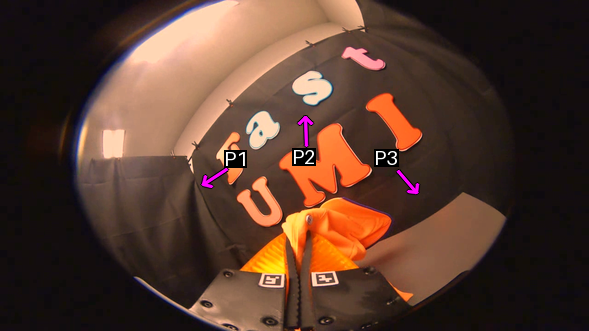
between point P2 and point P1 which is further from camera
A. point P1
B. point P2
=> A. point P1
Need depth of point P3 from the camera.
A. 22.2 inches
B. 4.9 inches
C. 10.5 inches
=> A. 22.2 inches
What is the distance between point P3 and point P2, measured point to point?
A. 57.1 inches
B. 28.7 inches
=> B. 28.7 inches
